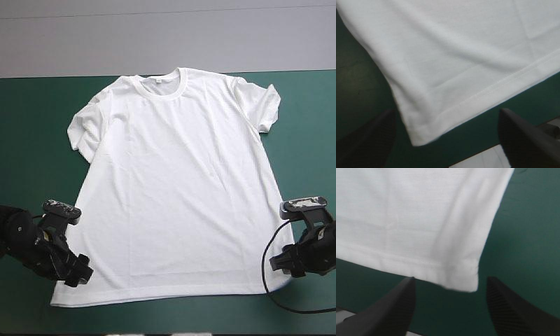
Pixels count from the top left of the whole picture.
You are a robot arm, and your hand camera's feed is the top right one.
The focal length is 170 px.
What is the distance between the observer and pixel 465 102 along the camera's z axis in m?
0.193

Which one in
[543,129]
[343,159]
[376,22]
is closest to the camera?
[343,159]

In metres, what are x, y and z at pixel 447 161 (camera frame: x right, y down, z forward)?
(0.001, 0.103, 0.208)

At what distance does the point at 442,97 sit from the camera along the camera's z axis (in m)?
0.188

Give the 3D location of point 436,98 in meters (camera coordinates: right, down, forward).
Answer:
(-0.011, 0.025, 0.187)

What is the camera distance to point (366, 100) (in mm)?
172

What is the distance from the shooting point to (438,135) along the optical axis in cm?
19.4

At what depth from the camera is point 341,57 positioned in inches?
6.24

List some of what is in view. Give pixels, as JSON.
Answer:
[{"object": "T-shirt", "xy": [458, 52]}]

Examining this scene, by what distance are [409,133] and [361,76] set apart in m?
0.078

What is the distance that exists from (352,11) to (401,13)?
4.1 cm

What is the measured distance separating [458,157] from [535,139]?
0.149m

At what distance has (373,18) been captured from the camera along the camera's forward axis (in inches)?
6.14

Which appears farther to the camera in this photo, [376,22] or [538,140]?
[376,22]

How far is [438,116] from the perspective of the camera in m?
0.192

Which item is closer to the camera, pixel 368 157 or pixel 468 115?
pixel 368 157

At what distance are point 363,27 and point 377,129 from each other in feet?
0.337

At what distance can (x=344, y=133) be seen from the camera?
177 mm
